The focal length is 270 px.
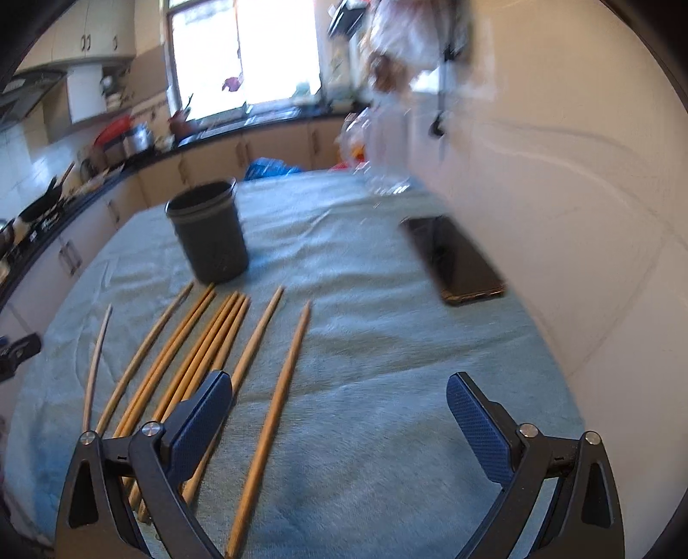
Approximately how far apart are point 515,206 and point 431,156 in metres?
0.38

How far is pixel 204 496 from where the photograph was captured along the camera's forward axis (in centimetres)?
12.4

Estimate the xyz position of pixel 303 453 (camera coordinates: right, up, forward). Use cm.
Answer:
(-2.4, -10.4, 15.2)

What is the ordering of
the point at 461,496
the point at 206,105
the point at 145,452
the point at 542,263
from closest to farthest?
the point at 145,452 → the point at 461,496 → the point at 542,263 → the point at 206,105

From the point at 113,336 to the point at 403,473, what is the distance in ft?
1.09

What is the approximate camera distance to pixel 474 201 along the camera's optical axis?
499 millimetres

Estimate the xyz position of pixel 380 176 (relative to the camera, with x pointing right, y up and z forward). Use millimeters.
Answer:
(74, 216, 433)

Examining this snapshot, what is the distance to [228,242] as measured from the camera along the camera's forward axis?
0.862ft

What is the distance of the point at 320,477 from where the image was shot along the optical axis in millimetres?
140

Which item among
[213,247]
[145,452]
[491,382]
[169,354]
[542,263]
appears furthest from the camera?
[542,263]

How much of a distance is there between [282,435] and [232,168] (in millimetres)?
1492

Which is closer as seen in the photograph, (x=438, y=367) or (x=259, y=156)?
(x=438, y=367)

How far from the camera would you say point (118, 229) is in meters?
1.02

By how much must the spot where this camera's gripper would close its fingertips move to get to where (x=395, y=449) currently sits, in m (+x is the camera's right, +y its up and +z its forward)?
(0.036, -0.063, 0.021)

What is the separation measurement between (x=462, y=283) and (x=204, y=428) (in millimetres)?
255

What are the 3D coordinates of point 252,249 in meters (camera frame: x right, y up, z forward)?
(-0.114, 0.063, 0.333)

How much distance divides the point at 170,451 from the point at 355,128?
1.653ft

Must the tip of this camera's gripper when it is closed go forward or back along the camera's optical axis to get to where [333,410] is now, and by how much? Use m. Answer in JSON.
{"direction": "forward", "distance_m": 0.046}

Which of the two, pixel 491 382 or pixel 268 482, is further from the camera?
pixel 491 382

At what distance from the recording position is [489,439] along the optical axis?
0.07 metres

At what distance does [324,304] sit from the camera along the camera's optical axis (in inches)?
9.94

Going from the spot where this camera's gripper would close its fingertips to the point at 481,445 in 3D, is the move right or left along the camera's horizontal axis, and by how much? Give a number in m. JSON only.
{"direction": "right", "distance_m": 0.050}

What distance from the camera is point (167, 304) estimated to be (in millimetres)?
266

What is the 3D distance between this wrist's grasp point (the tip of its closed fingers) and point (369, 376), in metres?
0.07

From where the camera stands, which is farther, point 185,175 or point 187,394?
point 185,175

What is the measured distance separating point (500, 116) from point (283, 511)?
59.6 cm

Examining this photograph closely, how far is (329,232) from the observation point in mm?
347
